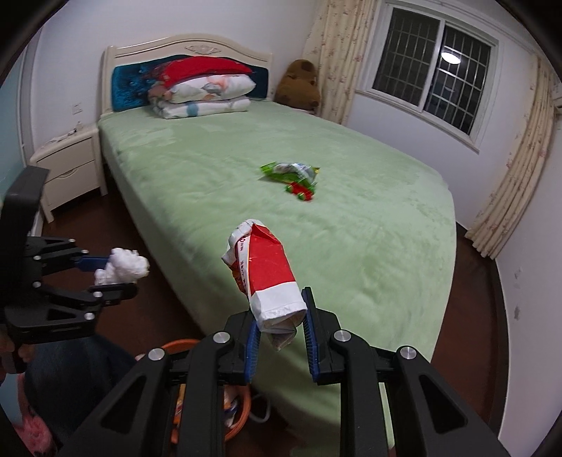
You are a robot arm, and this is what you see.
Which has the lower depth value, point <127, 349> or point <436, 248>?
Point <436, 248>

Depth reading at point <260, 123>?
1.079 m

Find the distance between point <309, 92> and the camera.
2.048 m

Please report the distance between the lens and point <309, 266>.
0.305 m

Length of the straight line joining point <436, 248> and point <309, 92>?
2.393 m

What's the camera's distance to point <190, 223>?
0.349 m

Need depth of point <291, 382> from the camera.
0.259 m

